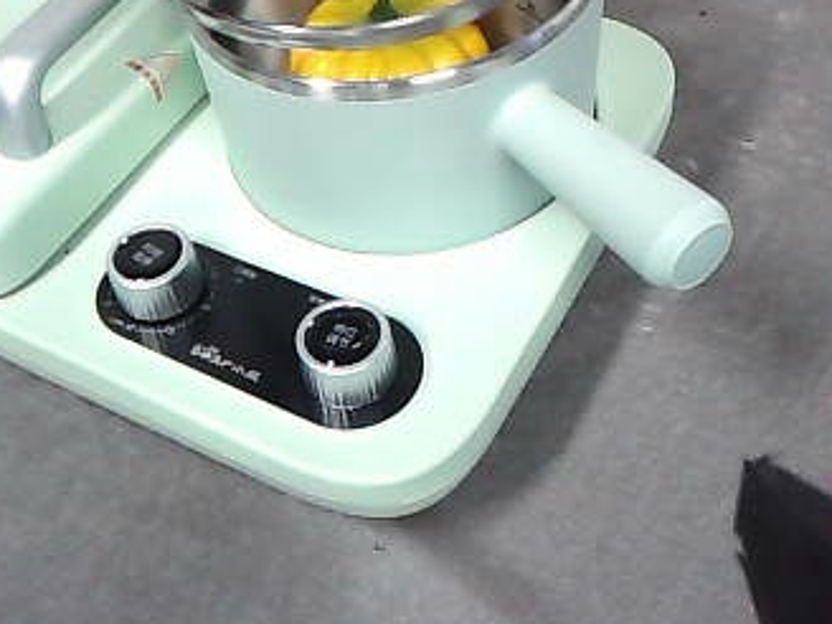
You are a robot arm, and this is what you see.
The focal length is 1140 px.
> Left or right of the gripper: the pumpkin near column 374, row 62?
That's right.
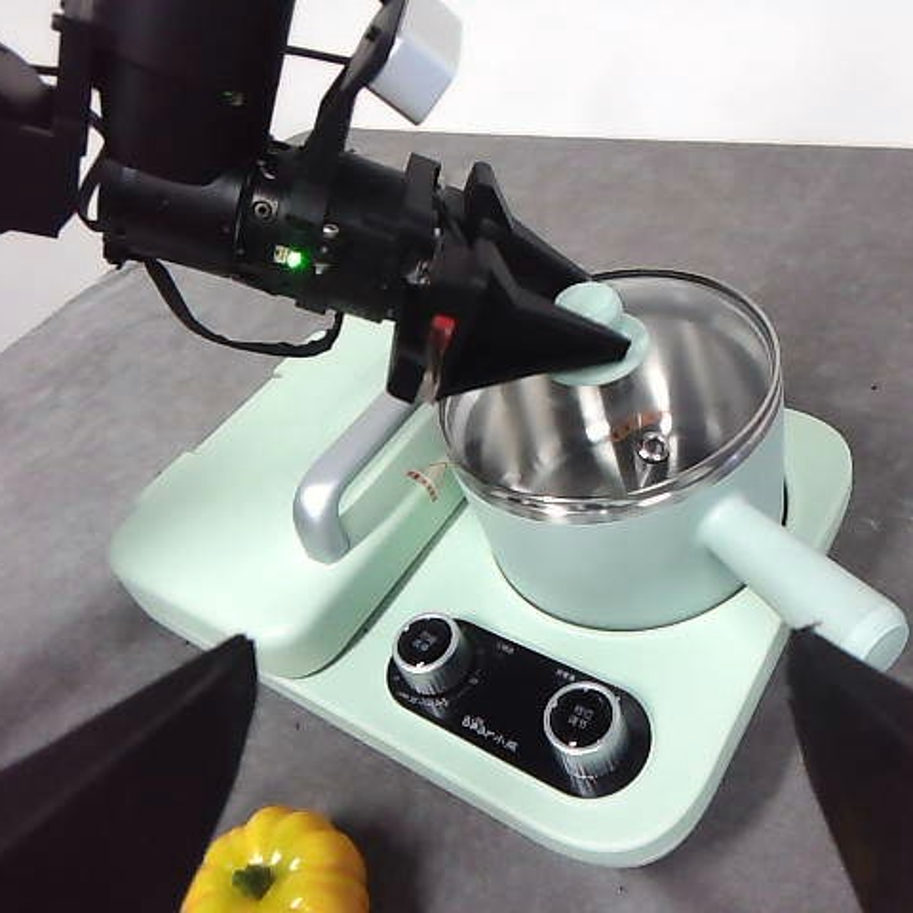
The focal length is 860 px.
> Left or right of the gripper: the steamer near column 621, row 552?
That's right.
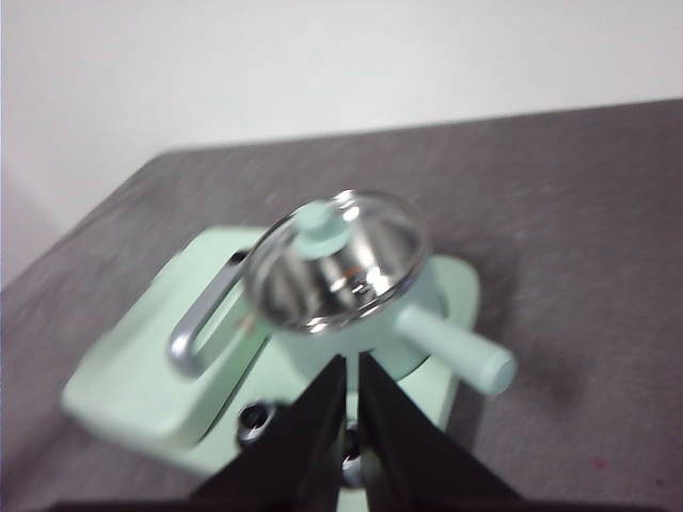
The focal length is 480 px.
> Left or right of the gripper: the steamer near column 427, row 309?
That's right.
